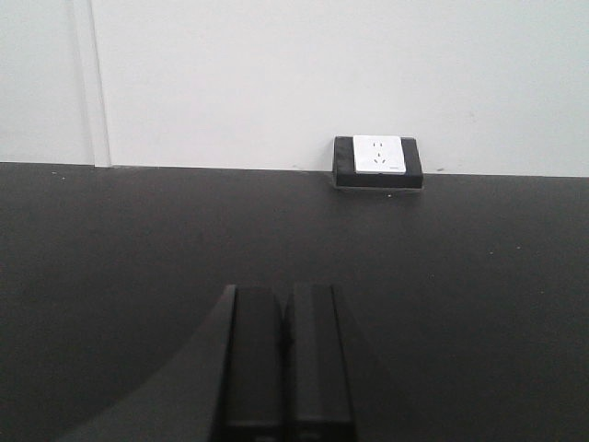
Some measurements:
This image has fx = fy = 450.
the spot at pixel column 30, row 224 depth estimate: 61 centimetres
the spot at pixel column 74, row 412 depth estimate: 32 centimetres
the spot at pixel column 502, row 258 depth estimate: 55 centimetres
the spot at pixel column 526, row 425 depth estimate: 32 centimetres
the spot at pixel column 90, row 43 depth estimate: 78 centimetres
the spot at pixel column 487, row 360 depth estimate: 38 centimetres
